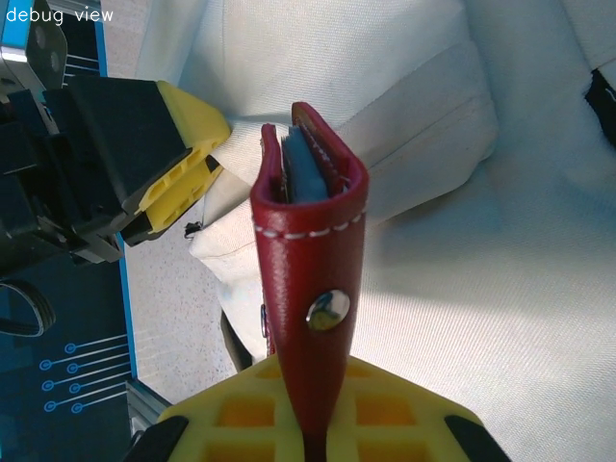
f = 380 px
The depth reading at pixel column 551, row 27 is 12.2 cm.
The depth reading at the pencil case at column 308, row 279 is 5.2 cm.
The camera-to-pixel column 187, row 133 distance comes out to 16.8 cm.
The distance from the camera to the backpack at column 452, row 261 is 15.1 cm.
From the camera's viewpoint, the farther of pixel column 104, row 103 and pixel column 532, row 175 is pixel column 104, row 103.
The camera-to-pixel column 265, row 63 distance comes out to 18.4 cm.
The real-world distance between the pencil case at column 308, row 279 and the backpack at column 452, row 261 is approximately 11.4 cm.
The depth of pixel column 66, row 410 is 66.7 cm.
